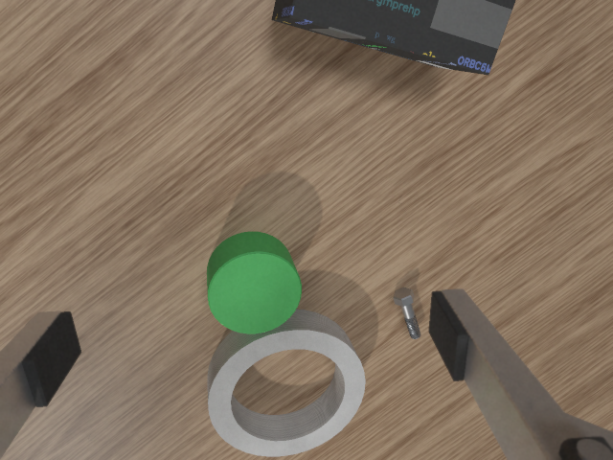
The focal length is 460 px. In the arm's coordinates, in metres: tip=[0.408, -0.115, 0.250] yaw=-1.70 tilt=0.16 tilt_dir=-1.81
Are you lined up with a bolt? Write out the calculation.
Bolt: at (408, 311)
Where the gripper would land: (223, 162)
Error right in the picture ≈ 0.112 m
Error up in the picture ≈ -0.111 m
Picture right, in the arm's axes = (cos(yaw), sin(yaw)) = (cos(-1.70), sin(-1.70)) = (-0.129, -0.992)
Picture up, in the arm's axes = (-sin(yaw), cos(yaw)) = (0.992, -0.129)
Move = error right × picture right + error up × picture up = 0.112 × (-0.129, -0.992) + (-0.111) × (0.992, -0.129) = (-0.125, -0.097) m
Goal = tip + move = (0.408, -0.115) + (-0.125, -0.097) = (0.283, -0.212) m
Length of the move = √((-0.125)² + (-0.097)²) = 0.158 m
Lined up (within 0.02 m)? 0.158 ≥ 0.02, so no
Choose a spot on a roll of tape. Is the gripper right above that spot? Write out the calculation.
Roll of tape: at (301, 422)
Where the gripper would land: (223, 162)
Error right in the picture ≈ 0.035 m
Error up in the picture ≈ -0.190 m
Picture right, in the arm's axes = (cos(yaw), sin(yaw)) = (cos(-1.70), sin(-1.70)) = (-0.129, -0.992)
Picture up, in the arm's axes = (-sin(yaw), cos(yaw)) = (0.992, -0.129)
Move = error right × picture right + error up × picture up = 0.035 × (-0.129, -0.992) + (-0.190) × (0.992, -0.129) = (-0.193, -0.010) m
Goal = tip + move = (0.408, -0.115) + (-0.193, -0.010) = (0.215, -0.125) m
Length of the move = √((-0.193)² + (-0.010)²) = 0.193 m
Lined up (within 0.02 m)? 0.193 ≥ 0.02, so no
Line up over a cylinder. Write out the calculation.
Cylinder: at (252, 283)
Where the gripper would land: (223, 162)
Error right in the picture ≈ 0.008 m
Error up in the picture ≈ -0.061 m
Picture right, in the arm's axes = (cos(yaw), sin(yaw)) = (cos(-1.70), sin(-1.70)) = (-0.129, -0.992)
Picture up, in the arm's axes = (-sin(yaw), cos(yaw)) = (0.992, -0.129)
Move = error right × picture right + error up × picture up = 0.008 × (-0.129, -0.992) + (-0.061) × (0.992, -0.129) = (-0.062, 0.000) m
Goal = tip + move = (0.408, -0.115) + (-0.062, 0.000) = (0.346, -0.115) m
Length of the move = √((-0.062)² + 0.000²) = 0.062 m
Lined up already (within 0.02 m)? 0.062 ≥ 0.02, so no
